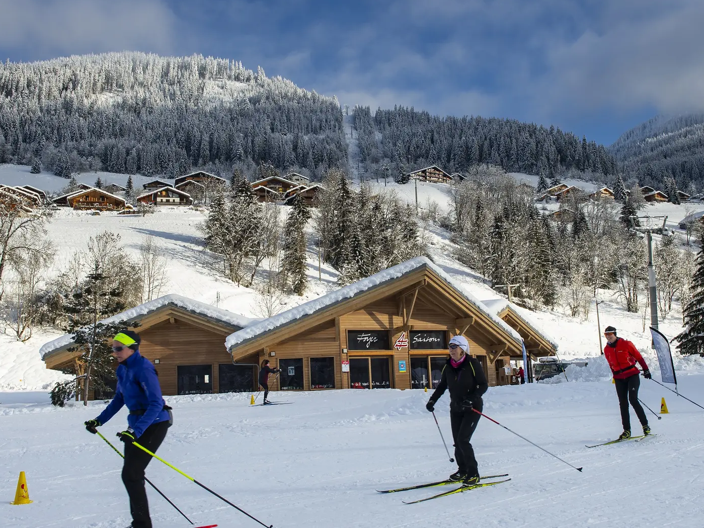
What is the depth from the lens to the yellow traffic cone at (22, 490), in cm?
636.7
